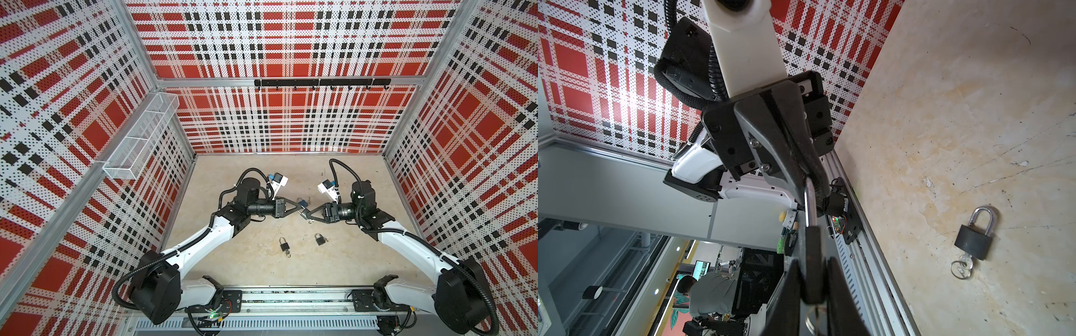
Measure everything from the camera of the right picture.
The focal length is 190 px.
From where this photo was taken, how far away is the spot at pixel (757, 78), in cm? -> 14.5 centimeters.
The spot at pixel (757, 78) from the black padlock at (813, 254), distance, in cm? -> 12.4 centimeters.
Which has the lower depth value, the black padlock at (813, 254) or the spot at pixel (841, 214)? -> The black padlock at (813, 254).
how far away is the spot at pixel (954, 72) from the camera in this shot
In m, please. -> 0.328 meters.
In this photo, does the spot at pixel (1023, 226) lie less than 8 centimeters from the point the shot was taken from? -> Nope.
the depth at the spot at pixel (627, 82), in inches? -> 23.8 inches.
